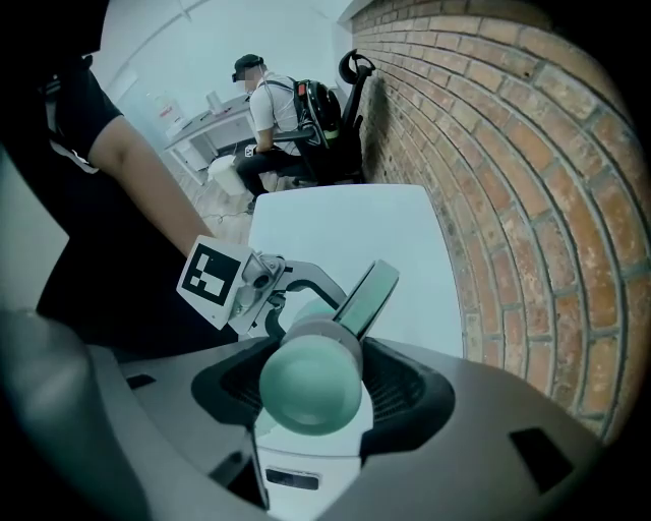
additional distance the point at (215, 224) beyond the point at (369, 348) ... 1402 millimetres.
lens-to-point at (463, 295) distance ... 312 millimetres.
the point at (433, 182) depth from viewpoint ... 396 millimetres.
the point at (245, 221) vs the point at (308, 369) depth delta ... 1380 millimetres.
depth to the point at (272, 204) ... 484 millimetres.
the point at (272, 204) distance from the point at (433, 182) ... 538 millimetres.
Distance (the point at (245, 221), the point at (369, 348)) ... 1643 millimetres.
